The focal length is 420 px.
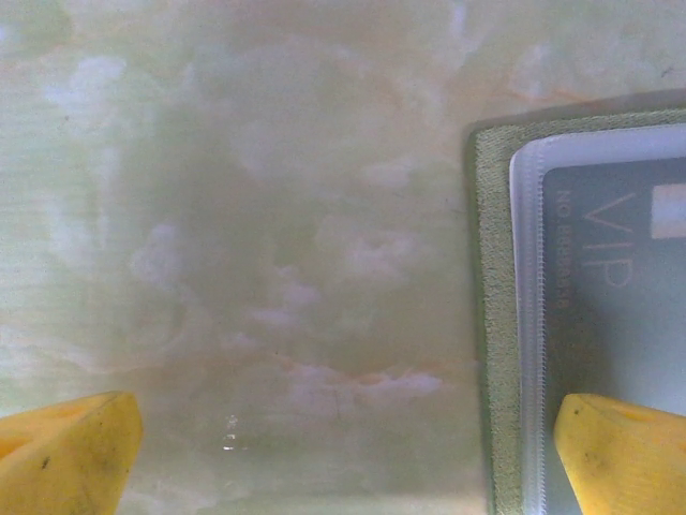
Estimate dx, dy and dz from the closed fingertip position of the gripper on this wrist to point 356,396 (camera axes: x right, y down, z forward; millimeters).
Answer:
(2, 3, 3)

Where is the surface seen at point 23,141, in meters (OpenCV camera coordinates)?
(-0.071, -0.026, 0.093)

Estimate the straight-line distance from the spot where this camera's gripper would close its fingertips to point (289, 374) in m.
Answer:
0.014

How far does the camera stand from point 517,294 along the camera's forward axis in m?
0.096

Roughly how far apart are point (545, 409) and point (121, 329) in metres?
0.101

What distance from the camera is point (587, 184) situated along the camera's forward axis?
93 mm

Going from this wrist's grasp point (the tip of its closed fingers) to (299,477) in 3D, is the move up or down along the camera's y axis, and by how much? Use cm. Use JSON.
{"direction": "down", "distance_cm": 2.3}

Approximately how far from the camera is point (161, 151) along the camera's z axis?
3.66 inches

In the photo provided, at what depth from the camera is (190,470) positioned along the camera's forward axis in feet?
0.328

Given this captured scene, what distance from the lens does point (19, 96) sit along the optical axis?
0.092 meters

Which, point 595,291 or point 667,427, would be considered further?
point 595,291

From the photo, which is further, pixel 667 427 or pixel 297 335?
pixel 297 335

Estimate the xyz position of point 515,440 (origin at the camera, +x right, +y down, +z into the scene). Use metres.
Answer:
(0.041, 0.044, 0.100)

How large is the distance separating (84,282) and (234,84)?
56 mm

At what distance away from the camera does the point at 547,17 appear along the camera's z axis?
3.57 inches

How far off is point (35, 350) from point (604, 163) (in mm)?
136

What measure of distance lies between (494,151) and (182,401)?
0.301 feet

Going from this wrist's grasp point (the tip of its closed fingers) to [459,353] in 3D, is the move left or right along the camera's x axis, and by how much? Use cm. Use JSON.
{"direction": "right", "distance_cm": 2.6}

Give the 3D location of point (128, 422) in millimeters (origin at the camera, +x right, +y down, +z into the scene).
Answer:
(-47, 36, 90)

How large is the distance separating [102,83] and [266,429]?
0.284ft

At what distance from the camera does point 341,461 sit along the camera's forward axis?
10.0 cm

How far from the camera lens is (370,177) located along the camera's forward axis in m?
0.094

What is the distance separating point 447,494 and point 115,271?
0.094 meters

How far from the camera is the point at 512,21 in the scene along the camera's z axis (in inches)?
3.58
